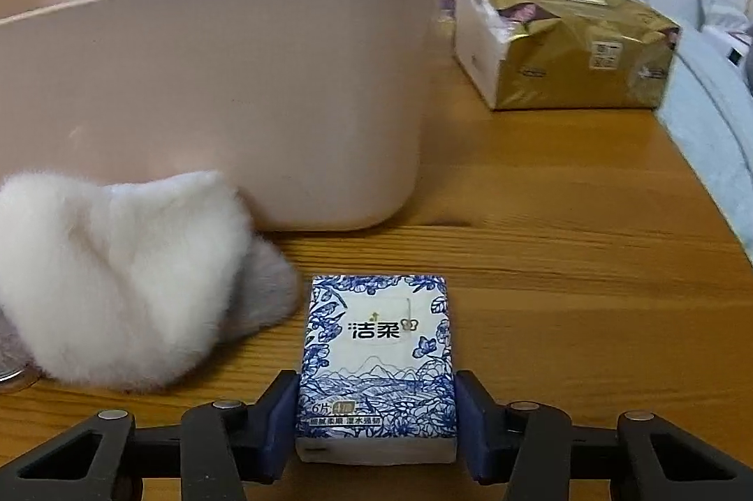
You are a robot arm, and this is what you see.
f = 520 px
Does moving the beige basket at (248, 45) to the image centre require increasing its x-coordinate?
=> yes
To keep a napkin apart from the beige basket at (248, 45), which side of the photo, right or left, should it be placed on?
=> right
